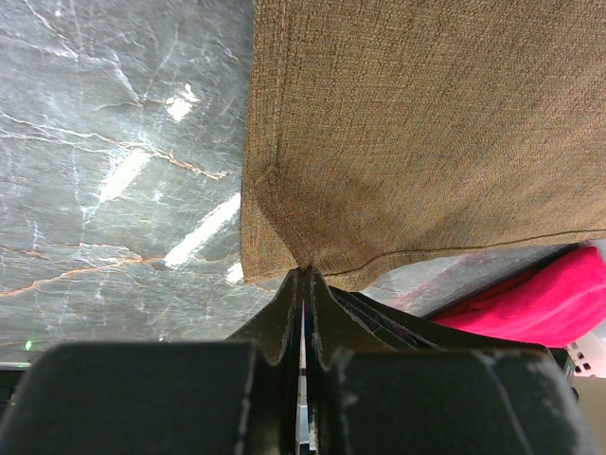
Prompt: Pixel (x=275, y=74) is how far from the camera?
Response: I'd estimate 0.109 m.

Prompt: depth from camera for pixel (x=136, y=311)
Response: 0.214 m.

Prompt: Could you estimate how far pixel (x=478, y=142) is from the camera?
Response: It's 0.152 m away.

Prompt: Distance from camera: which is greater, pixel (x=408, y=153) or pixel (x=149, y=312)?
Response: I think pixel (x=149, y=312).

